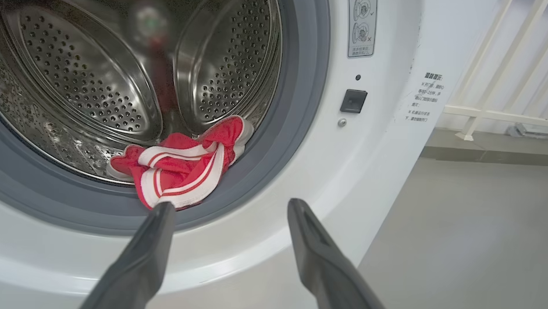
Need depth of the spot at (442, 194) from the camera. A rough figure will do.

47 inches.

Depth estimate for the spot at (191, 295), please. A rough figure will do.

The camera is 13 inches from the spot at (191, 295).

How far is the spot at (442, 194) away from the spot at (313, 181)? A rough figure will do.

It comes to 43 inches.

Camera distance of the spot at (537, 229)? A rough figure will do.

About 44 inches.

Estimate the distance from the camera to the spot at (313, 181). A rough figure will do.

I'd estimate 13 inches.

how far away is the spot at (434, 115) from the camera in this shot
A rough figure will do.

The camera is 12 inches from the spot at (434, 115).

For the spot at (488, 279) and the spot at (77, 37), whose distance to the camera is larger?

The spot at (488, 279), I'd say.

